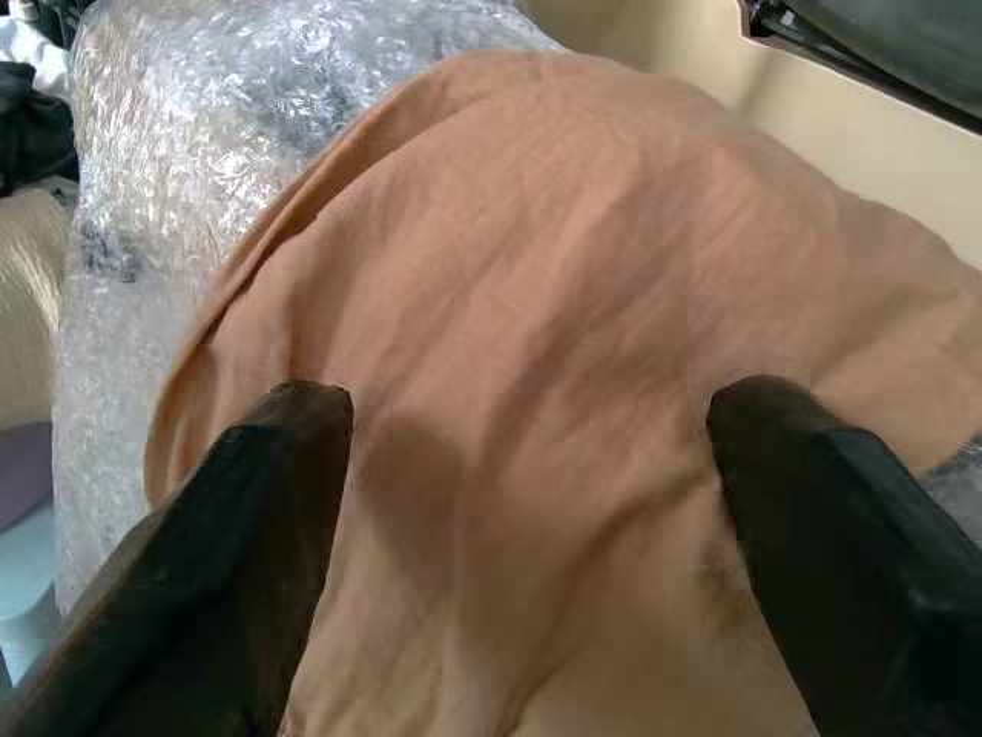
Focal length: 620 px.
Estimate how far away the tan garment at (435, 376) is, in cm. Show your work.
Physical span ~ 10.3 cm
Endpoints: (233, 258), (739, 554)
Span in the image = sqrt((739 - 233)**2 + (554 - 258)**2) = 586 px
Distance = focal length * physical span / span in the image = 620 * 10.3 / 586 = 10.9 cm
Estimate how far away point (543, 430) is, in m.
0.105
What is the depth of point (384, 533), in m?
0.109
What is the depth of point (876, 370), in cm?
10.3
